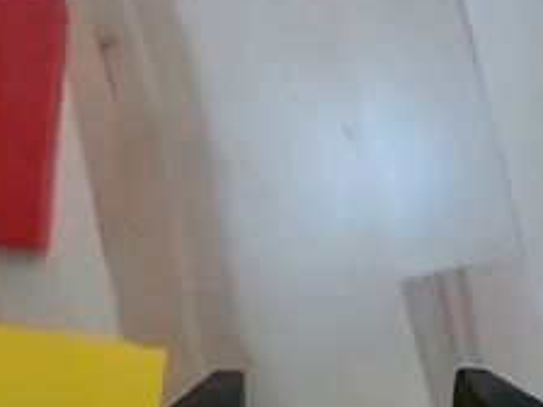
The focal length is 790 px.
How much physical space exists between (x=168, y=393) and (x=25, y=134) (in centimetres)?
8.7

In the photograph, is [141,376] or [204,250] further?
[204,250]

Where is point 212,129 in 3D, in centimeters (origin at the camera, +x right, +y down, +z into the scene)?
(-1.9, -2.3, 25.2)

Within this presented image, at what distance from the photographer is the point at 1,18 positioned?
0.232m

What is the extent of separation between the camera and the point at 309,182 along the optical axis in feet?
0.831

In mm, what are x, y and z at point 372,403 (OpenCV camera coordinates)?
(32, 63, 245)

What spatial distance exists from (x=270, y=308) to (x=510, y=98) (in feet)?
0.352

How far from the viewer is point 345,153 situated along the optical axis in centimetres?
25.6

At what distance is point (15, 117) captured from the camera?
0.750 ft

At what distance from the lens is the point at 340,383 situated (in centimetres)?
24.5

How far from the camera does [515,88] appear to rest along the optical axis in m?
0.268

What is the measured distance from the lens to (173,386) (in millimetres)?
237

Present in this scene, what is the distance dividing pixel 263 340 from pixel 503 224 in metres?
0.088

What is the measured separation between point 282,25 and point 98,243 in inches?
3.60

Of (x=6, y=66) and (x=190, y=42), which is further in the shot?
(x=190, y=42)

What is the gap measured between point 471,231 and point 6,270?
147 mm

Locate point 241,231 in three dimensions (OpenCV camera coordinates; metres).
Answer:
(-0.009, 0.009, 0.248)

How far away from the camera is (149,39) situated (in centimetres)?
25.4

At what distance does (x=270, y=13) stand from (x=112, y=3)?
0.050m

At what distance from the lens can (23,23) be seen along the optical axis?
0.765ft
